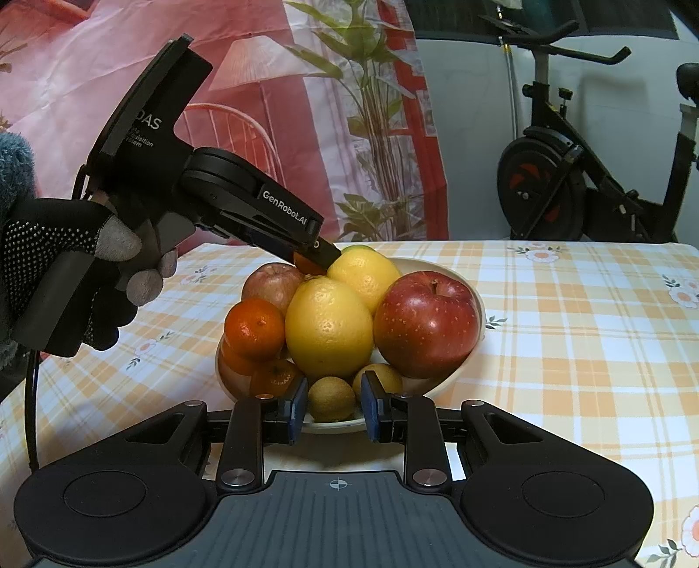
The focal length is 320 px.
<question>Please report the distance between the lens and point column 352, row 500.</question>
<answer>roughly 2.0 in</answer>
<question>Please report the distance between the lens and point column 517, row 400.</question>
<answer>roughly 6.4 in</answer>
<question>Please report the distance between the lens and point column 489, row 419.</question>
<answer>roughly 3.2 in</answer>
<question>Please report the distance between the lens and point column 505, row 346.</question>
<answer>roughly 8.0 in</answer>
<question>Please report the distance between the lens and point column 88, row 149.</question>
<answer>roughly 18.8 in</answer>
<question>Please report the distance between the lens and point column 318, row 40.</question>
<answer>roughly 23.7 in</answer>
